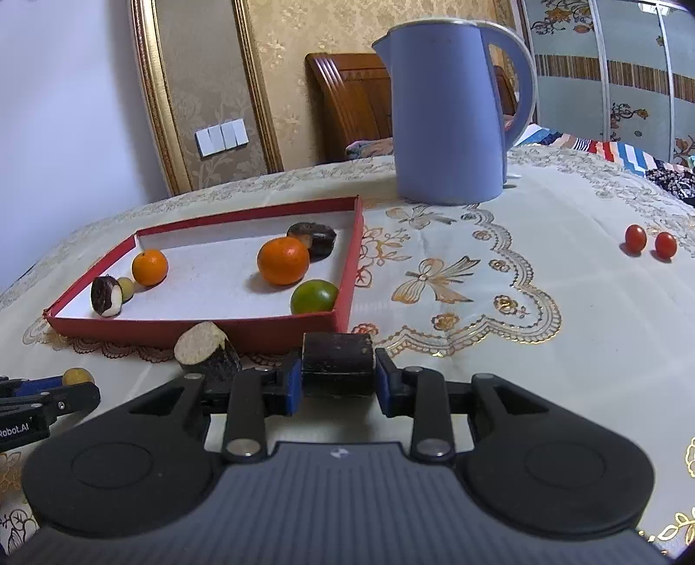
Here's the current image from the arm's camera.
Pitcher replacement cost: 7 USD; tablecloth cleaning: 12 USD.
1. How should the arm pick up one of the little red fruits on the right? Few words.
Gently, low force, avoid squashing it
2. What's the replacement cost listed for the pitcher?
7 USD
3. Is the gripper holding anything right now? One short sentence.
Yes, a dark, blocky piece is between its jaws.
4. I'd like the distance from the camera to the point at (324, 98). [inches] A rough figure will do.
47 inches from the camera.
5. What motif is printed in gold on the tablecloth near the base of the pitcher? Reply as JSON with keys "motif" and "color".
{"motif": "bow", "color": "gold"}
